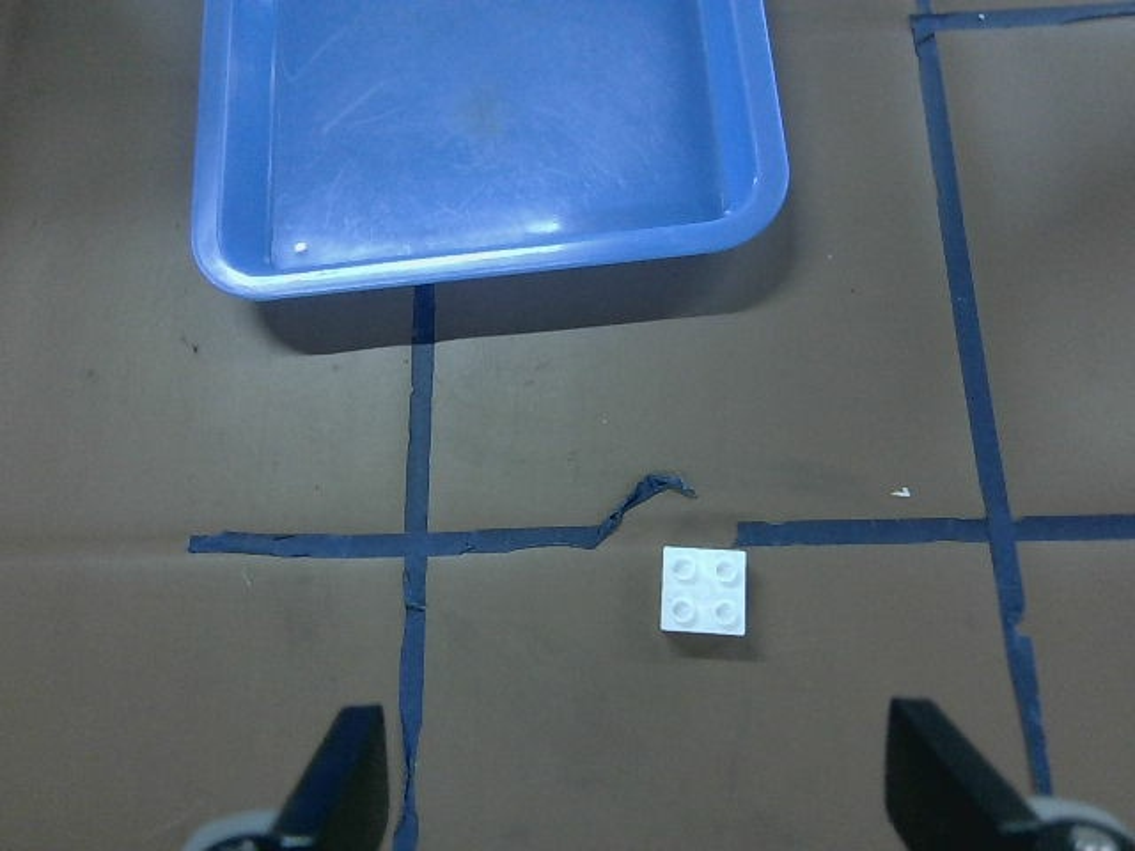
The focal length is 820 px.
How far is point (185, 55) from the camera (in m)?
0.434
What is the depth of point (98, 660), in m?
0.350
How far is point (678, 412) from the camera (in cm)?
35.3
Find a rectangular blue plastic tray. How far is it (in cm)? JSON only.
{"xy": [387, 142], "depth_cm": 40.4}
